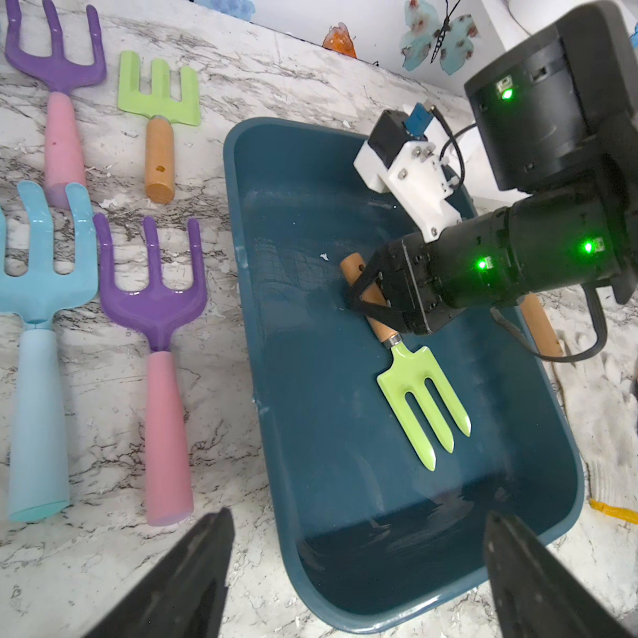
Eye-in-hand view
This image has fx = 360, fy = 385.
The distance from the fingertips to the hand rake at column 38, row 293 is 27cm.
